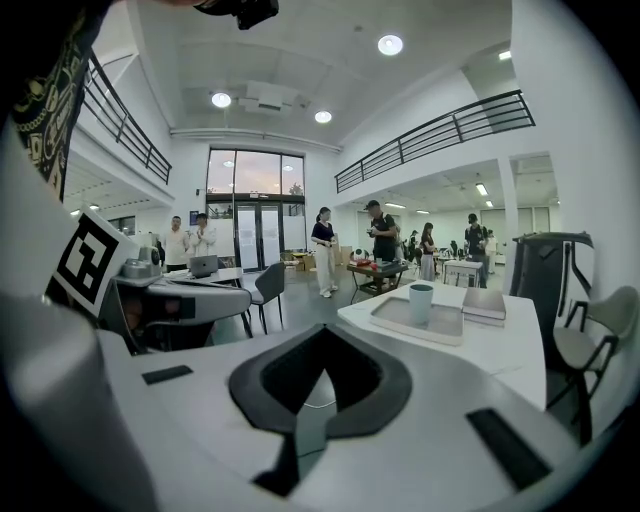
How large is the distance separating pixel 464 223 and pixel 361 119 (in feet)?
17.67

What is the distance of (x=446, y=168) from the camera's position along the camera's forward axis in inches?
90.08

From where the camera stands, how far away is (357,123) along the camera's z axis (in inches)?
166.55

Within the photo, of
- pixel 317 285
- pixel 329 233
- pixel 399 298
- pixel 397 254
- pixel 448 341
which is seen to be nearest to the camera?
pixel 448 341

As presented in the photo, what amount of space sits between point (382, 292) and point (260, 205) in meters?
5.12

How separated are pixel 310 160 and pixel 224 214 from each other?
3.91 m

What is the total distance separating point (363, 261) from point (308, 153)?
5.53 m

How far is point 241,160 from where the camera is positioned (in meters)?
4.71

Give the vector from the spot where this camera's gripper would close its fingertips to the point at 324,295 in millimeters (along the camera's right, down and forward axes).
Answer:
(7, 722, 2572)

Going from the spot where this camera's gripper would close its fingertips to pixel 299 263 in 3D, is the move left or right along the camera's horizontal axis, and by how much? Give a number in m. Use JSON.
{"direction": "left", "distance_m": 0.883}

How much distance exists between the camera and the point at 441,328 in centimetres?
37.6

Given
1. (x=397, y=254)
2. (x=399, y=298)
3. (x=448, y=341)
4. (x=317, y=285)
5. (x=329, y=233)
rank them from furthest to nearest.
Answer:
(x=317, y=285), (x=329, y=233), (x=397, y=254), (x=399, y=298), (x=448, y=341)

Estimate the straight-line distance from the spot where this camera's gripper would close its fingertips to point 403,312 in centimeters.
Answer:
55.4

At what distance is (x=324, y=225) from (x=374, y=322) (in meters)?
2.22

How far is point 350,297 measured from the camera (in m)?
2.68

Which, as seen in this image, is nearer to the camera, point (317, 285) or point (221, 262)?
point (221, 262)

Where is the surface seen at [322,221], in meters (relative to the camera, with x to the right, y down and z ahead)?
(-0.035, -0.539, 2.591)

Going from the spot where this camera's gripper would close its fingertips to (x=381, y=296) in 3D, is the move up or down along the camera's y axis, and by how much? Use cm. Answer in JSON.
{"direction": "down", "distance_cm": 18.2}

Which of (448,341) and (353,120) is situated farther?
(353,120)

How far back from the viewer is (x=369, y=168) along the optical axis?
4.43m

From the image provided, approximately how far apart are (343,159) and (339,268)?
441.0 cm

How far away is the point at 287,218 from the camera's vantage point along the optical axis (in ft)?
18.62

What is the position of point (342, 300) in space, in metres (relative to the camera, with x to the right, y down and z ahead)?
(0.313, 0.833, 2.559)

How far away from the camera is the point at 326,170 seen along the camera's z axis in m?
5.95

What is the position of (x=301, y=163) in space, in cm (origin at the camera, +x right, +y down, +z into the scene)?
(-95.6, -370.4, 574.3)

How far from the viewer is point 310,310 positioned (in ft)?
7.35

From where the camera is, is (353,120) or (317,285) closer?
(317,285)
